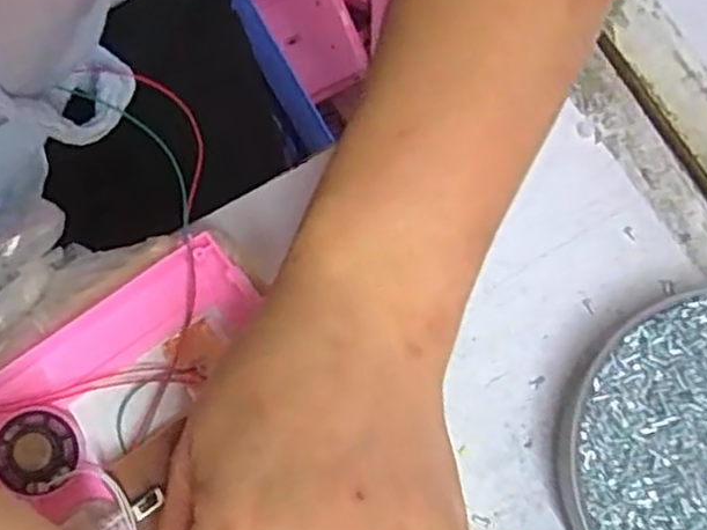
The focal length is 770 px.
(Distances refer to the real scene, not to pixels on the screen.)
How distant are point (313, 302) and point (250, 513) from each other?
0.198 ft

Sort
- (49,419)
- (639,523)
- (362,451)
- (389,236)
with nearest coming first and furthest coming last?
(362,451) → (389,236) → (49,419) → (639,523)

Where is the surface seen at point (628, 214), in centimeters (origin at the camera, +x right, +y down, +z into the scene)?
(11.4, -2.0, 34.8)

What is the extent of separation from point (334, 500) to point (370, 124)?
0.11m

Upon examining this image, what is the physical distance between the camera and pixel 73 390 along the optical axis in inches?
10.15

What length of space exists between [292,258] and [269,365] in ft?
0.13

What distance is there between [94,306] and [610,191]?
8.72 inches

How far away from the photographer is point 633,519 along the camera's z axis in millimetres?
293

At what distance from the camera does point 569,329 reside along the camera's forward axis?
12.93 inches

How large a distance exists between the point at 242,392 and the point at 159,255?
89 millimetres

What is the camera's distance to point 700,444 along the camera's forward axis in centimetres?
30.4

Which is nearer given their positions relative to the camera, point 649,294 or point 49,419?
point 49,419

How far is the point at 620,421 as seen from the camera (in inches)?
11.93

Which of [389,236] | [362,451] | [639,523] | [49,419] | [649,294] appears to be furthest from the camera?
[649,294]

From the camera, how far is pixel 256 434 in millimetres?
192

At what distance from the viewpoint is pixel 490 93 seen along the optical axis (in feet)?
0.79

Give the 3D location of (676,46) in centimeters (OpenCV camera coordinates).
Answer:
(13.6, -9.2, 36.5)

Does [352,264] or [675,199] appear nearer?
[352,264]

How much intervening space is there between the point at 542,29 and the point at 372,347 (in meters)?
0.11

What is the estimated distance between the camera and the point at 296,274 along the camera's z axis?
0.738 feet

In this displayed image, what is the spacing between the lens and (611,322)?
333 mm

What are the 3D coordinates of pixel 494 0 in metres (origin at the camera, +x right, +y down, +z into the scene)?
(0.040, -0.078, 0.246)

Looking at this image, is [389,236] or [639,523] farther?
[639,523]
